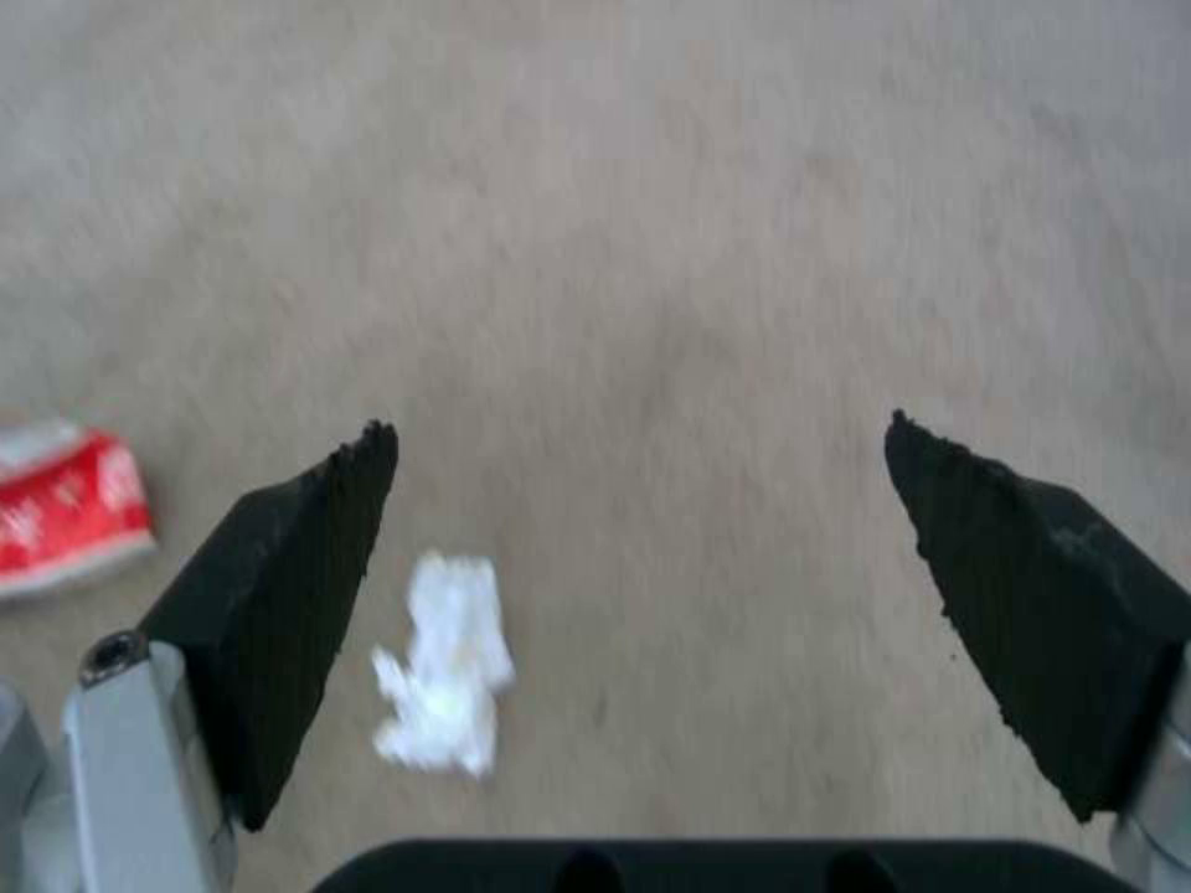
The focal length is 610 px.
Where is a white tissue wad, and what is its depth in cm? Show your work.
Pixel: (444, 662)
Edges: (373, 650), (514, 673)
Apparent size = sqrt((514 - 373)^2 + (673 - 650)^2) = 143 px
Real size: about 10.2 cm
Distance = focal length * real size / apparent size = 610 * 10.2 / 143 = 43.5 cm
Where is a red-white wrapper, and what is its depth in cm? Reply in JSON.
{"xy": [61, 507], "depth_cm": 46.0}
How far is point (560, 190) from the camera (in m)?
0.667
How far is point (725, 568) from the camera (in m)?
0.451
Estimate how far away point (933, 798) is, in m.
0.373
